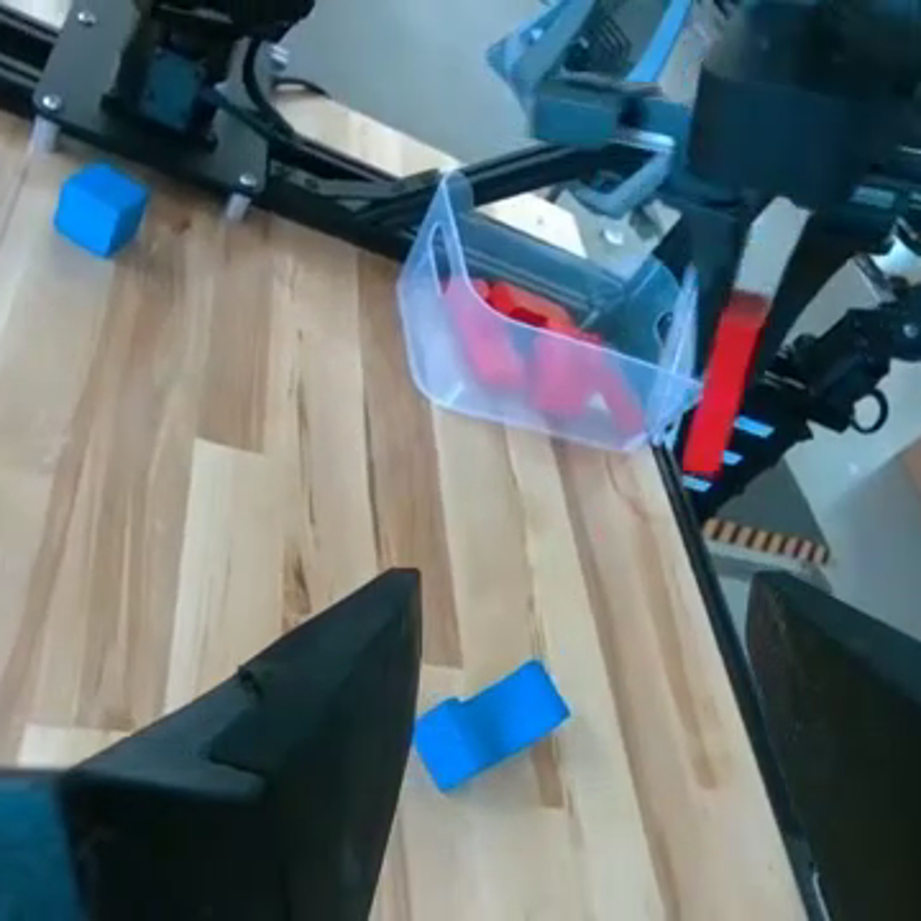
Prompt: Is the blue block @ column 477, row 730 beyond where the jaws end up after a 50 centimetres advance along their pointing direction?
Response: no

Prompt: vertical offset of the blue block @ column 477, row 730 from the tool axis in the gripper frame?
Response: 16.4 centimetres down

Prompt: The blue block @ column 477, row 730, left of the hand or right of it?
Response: left

